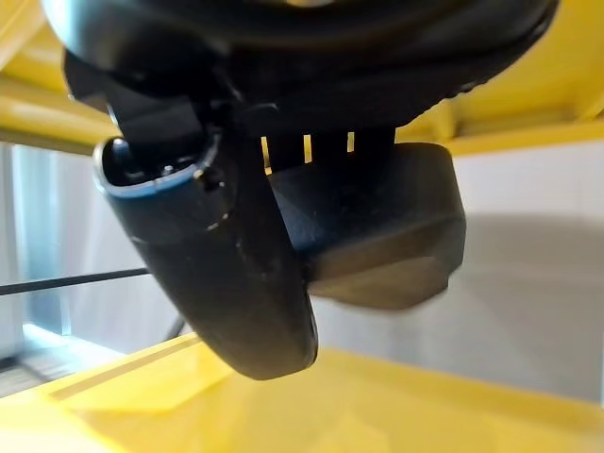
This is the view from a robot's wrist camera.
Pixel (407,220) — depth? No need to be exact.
3 in
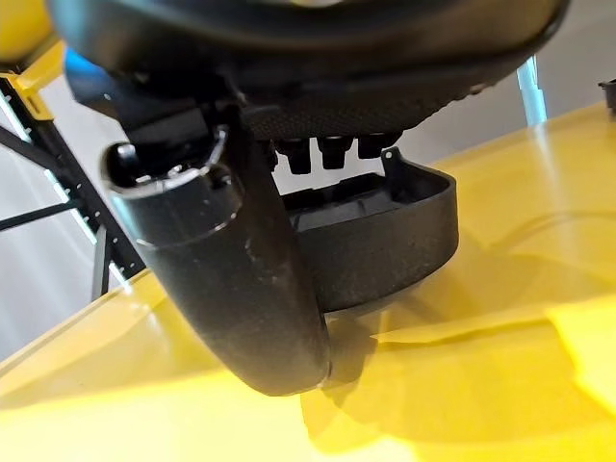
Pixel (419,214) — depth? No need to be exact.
3 in
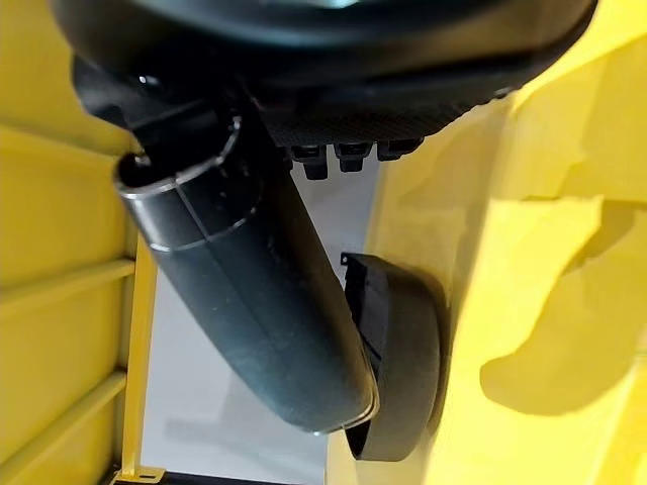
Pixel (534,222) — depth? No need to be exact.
5 in
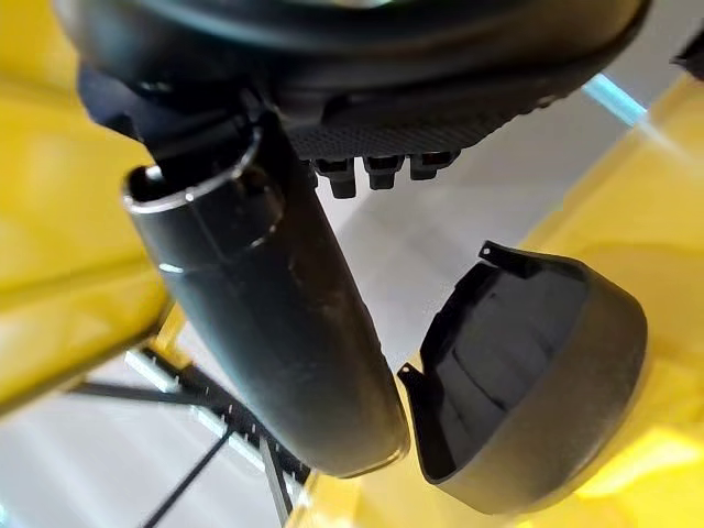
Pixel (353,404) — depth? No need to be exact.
3 in
